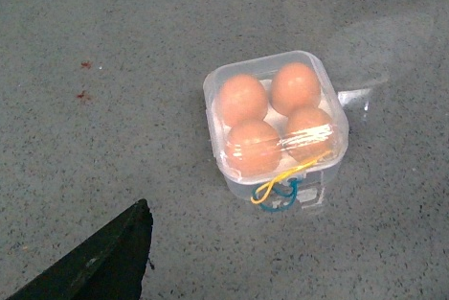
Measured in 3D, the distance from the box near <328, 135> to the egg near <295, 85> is 5.2 cm.
